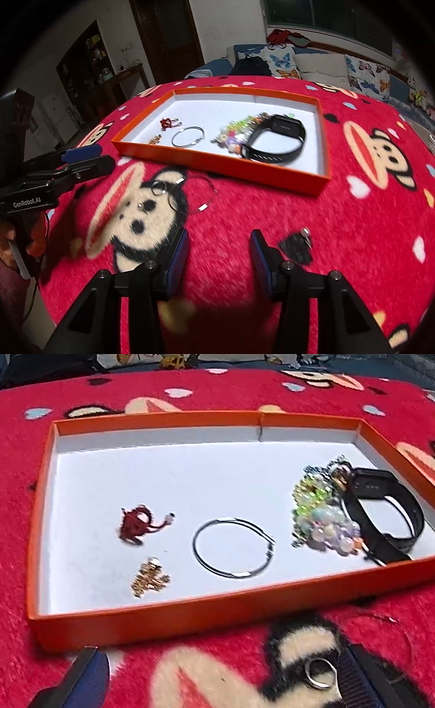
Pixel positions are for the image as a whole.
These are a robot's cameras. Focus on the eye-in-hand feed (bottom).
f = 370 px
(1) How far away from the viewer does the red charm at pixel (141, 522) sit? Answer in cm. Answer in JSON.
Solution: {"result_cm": 22.3}
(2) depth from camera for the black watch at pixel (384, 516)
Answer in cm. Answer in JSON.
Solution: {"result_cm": 27.8}
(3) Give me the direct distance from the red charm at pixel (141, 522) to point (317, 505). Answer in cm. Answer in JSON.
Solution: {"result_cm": 12.1}
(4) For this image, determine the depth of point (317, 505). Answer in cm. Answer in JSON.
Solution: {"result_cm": 25.4}
